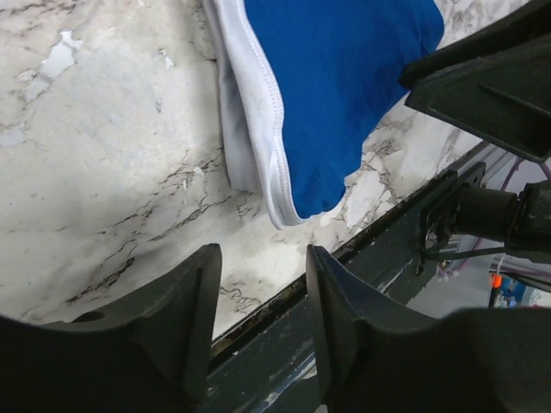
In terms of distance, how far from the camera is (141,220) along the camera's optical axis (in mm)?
149

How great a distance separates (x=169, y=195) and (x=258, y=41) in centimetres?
8.5

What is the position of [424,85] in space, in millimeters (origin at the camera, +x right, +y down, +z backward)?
(79, -68, -182)

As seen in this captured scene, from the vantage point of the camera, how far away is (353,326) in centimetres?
7.0

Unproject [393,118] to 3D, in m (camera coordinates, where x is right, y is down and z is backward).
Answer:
(0.097, -0.078, -0.285)

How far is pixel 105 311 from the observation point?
0.076 m

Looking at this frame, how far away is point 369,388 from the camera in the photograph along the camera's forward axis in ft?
0.208

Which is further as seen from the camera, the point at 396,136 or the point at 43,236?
the point at 396,136

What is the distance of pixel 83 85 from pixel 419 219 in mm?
348

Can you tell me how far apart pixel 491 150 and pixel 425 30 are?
33.4 centimetres

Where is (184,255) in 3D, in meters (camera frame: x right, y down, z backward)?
(-0.047, 0.022, -0.169)

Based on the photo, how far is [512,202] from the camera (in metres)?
0.386

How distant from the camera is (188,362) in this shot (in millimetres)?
102

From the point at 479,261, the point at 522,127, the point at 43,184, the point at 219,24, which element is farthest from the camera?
the point at 479,261

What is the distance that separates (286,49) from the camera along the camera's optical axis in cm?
17.5

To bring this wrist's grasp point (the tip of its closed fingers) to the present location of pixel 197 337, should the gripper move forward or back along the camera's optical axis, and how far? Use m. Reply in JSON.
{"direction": "back", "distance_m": 0.035}

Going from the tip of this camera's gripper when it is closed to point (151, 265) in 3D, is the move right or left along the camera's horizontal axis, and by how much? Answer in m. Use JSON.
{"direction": "left", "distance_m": 0.053}

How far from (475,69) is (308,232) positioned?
0.136m

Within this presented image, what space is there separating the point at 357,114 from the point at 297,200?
0.090 m

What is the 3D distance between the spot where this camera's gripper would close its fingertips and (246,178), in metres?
0.049

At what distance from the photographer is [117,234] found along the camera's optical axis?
143 millimetres

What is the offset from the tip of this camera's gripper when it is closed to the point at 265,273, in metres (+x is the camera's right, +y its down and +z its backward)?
(-0.001, 0.021, -0.067)

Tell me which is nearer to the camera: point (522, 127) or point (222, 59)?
point (222, 59)

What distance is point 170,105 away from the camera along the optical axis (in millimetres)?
146

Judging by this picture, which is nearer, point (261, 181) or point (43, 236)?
point (43, 236)

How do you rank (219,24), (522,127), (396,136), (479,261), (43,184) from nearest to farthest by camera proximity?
(43,184)
(219,24)
(522,127)
(396,136)
(479,261)

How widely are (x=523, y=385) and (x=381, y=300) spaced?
0.056m
